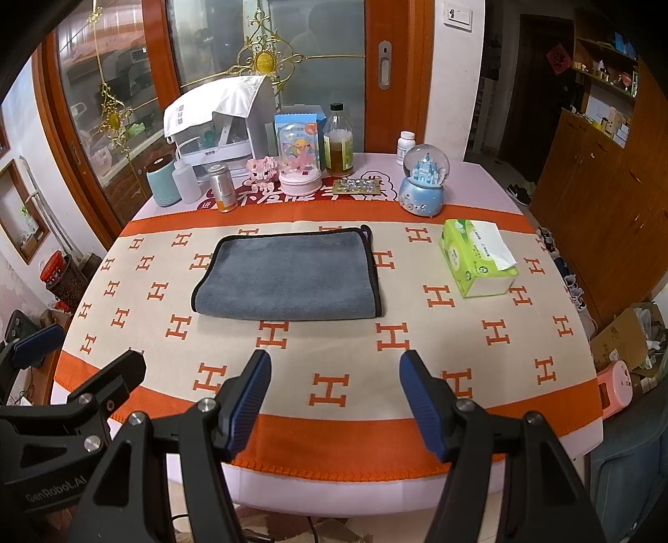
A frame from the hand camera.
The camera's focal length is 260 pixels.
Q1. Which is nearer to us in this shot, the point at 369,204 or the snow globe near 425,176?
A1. snow globe near 425,176

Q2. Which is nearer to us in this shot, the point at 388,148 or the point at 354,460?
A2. point at 354,460

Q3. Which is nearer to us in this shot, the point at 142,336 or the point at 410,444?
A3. point at 410,444

